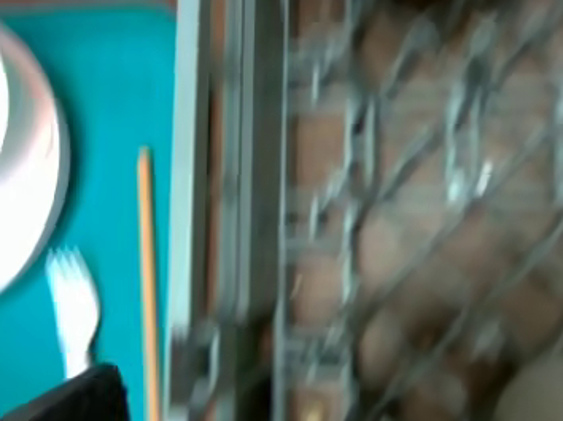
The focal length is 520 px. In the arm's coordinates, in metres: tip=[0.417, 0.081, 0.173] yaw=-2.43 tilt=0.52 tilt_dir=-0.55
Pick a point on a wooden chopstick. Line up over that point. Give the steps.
Wooden chopstick: at (145, 188)
Where the gripper would land: (413, 293)
Error right in the image: about -0.154 m
Error up in the image: about 0.055 m
Image right, in the arm's axes = (cos(yaw), sin(yaw)) = (cos(-2.43), sin(-2.43)) = (-0.757, -0.653)
Image up, in the arm's axes = (-sin(yaw), cos(yaw)) = (0.653, -0.757)
Move = error right * image right + error up * image up = -0.154 * (-0.757, -0.653) + 0.055 * (0.653, -0.757) = (0.152, 0.059) m
Goal = tip + move = (0.417, 0.081) + (0.152, 0.059) = (0.569, 0.140) m
Length of the move = sqrt(0.152^2 + 0.059^2) = 0.163 m
Lined up before the move (within 0.02 m)? 0.163 >= 0.02, so no
